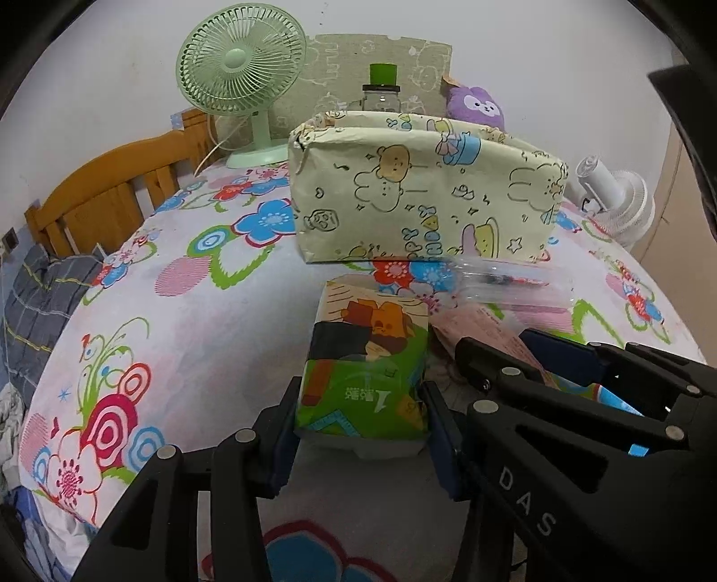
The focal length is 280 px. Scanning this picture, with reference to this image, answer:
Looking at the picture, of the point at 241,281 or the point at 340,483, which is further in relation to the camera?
the point at 241,281

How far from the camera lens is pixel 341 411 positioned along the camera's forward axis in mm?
92

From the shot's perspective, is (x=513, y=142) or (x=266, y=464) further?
(x=513, y=142)

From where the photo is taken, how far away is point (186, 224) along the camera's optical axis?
264mm

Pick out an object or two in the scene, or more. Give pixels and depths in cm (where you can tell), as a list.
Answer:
- green desk fan (242,76)
- table (188,323): 16.1 cm
- wooden chair (103,193)
- purple plush (477,105): 43.2 cm
- green-capped jar (383,92): 38.4 cm

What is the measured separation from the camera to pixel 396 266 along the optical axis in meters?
0.200

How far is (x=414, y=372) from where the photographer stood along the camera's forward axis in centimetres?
10.5

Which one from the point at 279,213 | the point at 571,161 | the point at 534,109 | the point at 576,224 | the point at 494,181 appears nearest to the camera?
the point at 494,181

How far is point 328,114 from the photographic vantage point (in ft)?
0.763

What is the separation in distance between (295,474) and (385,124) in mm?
307

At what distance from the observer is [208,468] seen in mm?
63

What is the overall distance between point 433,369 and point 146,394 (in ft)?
0.548

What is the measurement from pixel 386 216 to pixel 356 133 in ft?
0.190

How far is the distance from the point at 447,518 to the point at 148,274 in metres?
0.289

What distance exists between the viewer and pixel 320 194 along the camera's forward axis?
155mm

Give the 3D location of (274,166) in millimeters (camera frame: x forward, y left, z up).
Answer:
(410, 151, 252)

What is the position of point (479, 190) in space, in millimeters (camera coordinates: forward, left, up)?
(156, -77, 80)

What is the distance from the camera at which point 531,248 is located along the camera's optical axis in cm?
18.7
